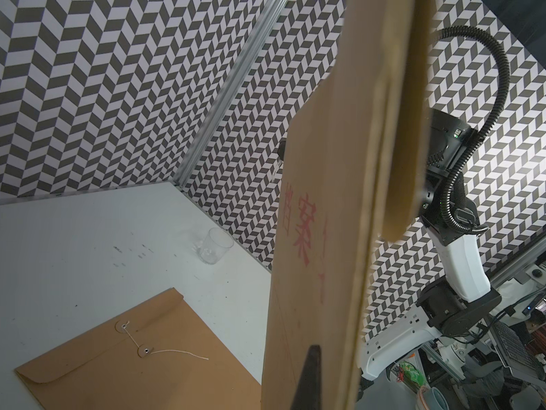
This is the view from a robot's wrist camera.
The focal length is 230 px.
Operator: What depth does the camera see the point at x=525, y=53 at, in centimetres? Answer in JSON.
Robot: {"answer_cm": 49.9}
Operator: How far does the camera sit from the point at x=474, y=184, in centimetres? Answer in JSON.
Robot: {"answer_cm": 58.1}
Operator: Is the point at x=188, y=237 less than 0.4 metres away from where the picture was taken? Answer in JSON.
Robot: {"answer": false}
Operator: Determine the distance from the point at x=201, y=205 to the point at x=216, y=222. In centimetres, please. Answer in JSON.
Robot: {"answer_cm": 9.4}
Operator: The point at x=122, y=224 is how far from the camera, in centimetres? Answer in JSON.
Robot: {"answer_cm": 60.9}
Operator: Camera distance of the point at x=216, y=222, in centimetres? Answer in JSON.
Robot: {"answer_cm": 84.4}
